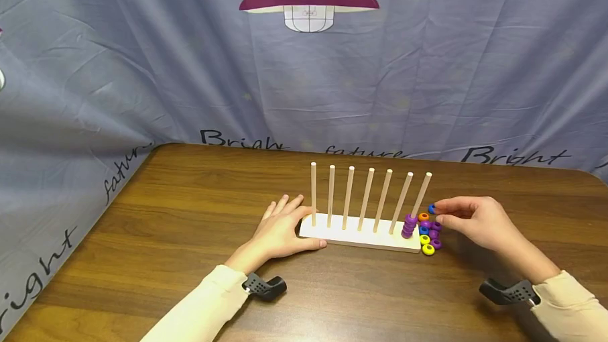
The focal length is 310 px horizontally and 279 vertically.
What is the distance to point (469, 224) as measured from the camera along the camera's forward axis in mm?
463

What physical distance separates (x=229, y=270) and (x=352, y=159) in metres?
0.396

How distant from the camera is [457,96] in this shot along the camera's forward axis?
0.574 meters

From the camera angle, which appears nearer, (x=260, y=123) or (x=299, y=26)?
(x=299, y=26)

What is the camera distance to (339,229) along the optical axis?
0.558 m

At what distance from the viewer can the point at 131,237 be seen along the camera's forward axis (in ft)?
1.880

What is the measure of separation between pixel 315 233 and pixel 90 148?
16.99 inches

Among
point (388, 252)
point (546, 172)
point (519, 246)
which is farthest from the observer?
point (546, 172)

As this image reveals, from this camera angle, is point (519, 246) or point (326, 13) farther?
point (326, 13)

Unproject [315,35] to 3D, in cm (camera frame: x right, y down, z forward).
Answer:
(1.9, -24.3, 50.5)

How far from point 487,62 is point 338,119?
0.916 feet

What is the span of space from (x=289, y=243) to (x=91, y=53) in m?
0.476

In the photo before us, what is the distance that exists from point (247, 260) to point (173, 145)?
425 millimetres

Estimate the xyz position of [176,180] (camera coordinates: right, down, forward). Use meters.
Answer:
(-0.270, 0.021, 0.674)

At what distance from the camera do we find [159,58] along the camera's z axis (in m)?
0.553

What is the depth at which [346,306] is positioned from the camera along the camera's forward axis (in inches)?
18.55

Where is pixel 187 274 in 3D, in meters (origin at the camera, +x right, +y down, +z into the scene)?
(-0.188, 0.186, 0.517)

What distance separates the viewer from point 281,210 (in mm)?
579

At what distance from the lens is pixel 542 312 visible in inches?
15.18

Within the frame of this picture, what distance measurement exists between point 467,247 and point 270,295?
349mm

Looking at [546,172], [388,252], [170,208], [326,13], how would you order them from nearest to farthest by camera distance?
[326,13]
[388,252]
[170,208]
[546,172]

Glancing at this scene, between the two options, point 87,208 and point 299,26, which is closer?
point 299,26

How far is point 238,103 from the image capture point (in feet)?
2.098
